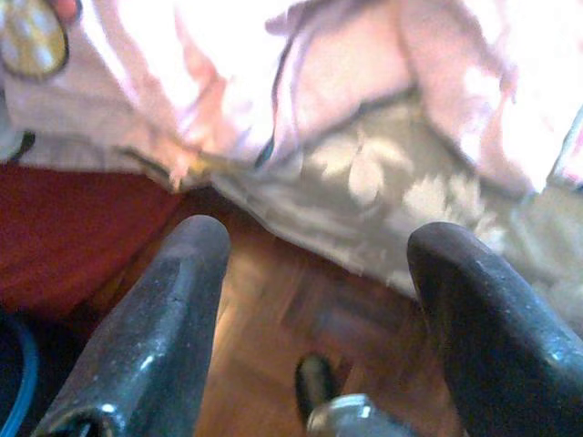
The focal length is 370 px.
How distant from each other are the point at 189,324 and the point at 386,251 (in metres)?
0.35

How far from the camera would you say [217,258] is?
89 millimetres

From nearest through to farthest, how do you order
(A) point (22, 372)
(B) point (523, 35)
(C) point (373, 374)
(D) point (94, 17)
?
(B) point (523, 35) < (D) point (94, 17) < (A) point (22, 372) < (C) point (373, 374)

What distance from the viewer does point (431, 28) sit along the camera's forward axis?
9.20 inches

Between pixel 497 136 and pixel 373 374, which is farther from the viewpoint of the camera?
pixel 373 374

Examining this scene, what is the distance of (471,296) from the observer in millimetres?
70

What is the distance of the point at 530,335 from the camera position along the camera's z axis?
2.27 inches

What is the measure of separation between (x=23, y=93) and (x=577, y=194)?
437 mm

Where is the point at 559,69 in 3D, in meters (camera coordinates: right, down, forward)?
(0.185, -0.103, 0.249)

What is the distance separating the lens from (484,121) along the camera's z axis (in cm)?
24.5

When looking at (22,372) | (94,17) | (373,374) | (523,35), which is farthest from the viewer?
(373,374)

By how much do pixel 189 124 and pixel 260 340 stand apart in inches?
18.28

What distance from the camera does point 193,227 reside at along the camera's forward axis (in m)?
0.09

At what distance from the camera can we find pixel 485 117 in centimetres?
24.4

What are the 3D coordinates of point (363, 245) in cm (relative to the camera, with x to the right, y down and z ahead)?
(8.1, 3.0, 41.8)

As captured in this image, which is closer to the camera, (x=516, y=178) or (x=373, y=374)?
(x=516, y=178)

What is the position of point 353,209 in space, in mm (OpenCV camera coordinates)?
(55, -8, 329)

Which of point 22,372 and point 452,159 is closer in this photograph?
point 452,159

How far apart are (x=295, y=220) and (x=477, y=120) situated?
0.742 ft

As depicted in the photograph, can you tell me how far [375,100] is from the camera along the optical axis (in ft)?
0.88

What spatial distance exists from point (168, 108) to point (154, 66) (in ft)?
0.10

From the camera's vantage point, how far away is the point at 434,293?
8.9cm

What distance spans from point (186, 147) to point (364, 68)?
148 millimetres
